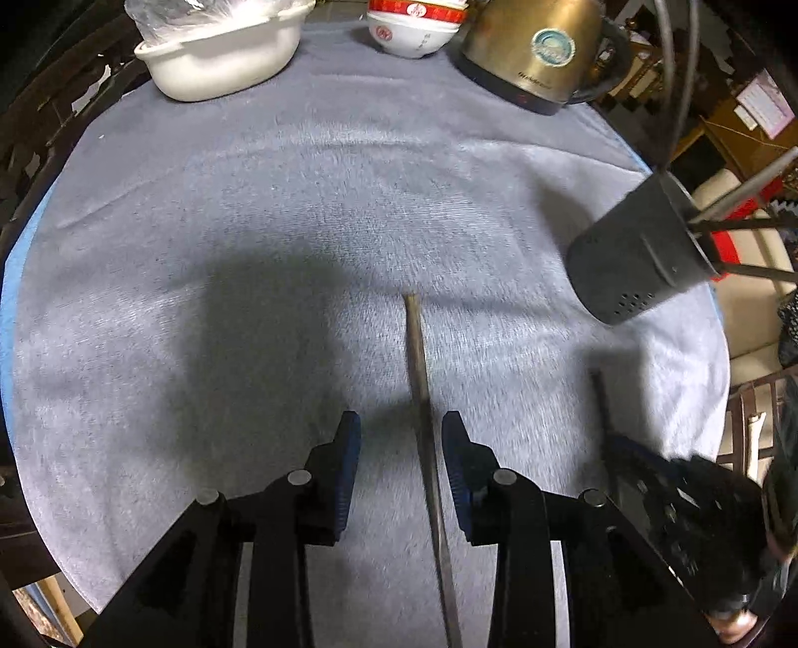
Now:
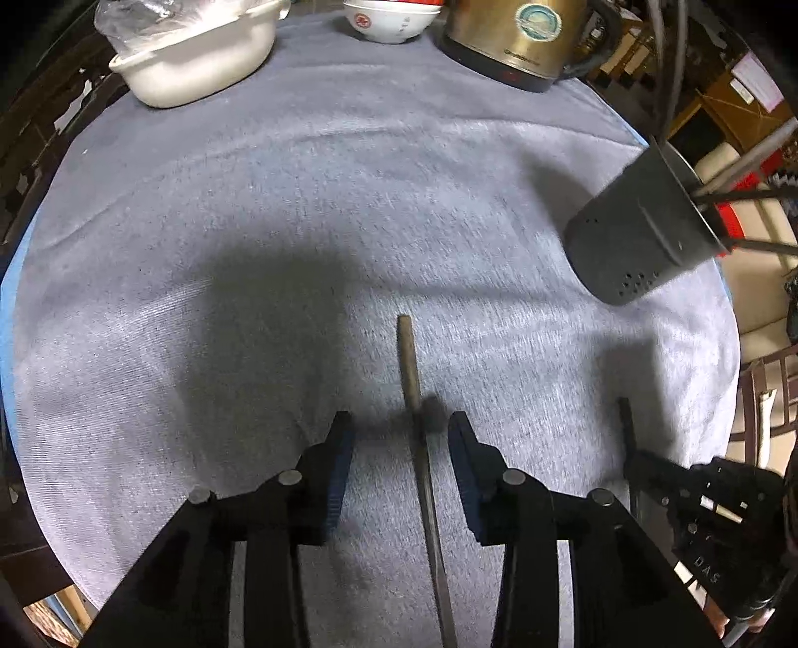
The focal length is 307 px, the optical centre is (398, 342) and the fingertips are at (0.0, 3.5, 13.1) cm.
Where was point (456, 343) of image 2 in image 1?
[463, 351]
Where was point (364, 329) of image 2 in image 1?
[379, 333]
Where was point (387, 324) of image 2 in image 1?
[400, 330]
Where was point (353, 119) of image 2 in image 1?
[373, 131]
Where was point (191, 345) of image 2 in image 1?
[206, 337]
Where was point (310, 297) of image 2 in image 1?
[326, 300]
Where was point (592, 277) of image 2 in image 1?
[590, 296]
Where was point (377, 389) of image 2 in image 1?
[387, 390]
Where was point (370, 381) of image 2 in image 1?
[381, 382]
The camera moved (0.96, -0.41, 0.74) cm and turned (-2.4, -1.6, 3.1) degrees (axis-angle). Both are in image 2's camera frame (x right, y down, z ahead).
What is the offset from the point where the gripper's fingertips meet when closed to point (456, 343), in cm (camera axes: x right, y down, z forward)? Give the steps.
In image 1: (463, 351)
Lens distortion: small
With the camera's turn undone = (463, 351) rotated by (2.4, 1.6, -3.1) degrees = (472, 334)
Parallax in x = 472 − 456 = 16 px
Pixels from centre = 472 − 398 = 74 px
Depth = (focal length × move right − pixels from centre × move ahead) / parallax = (307 × 0.96 − 74 × 0.74) / 16 = (294.72 − 54.76) / 16 = 239.96 / 16 = 15.0 cm
Right of the camera = (x − centre x) × depth / focal length = (456 − 398) × 15.0 / 307 = 2.8 cm
Down from the camera = (y − centre y) × depth / focal length = (343 − 342) × 15.0 / 307 = 0.0 cm
Offset = (right, down, depth) − fingertips = (2.8, 0.0, 15.0) − (0.0, 3.5, 13.1) = (2.8, -3.5, 1.9) cm
Between the fingers? no
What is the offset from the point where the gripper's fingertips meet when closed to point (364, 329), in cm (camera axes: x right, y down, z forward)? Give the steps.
In image 1: (379, 333)
Lens distortion: small
With the camera's turn undone = (379, 333) rotated by (2.4, 1.6, -3.1) degrees = (387, 321)
Parallax in x = 387 − 364 = 23 px
Pixels from centre = 387 − 398 = -11 px
Depth = (focal length × move right − pixels from centre × move ahead) / parallax = (307 × 0.96 − (-11) × 0.74) / 23 = (294.72 − (-8.14)) / 23 = 302.86 / 23 = 13.2 cm
Right of the camera = (x − centre x) × depth / focal length = (364 − 398) × 13.2 / 307 = -1.5 cm
Down from the camera = (y − centre y) × depth / focal length = (329 − 342) × 13.2 / 307 = -0.6 cm
Offset = (right, down, depth) − fingertips = (-1.5, -0.6, 13.2) − (0.0, 3.5, 13.1) = (-1.5, -4.1, 0.1) cm
Between the fingers? no
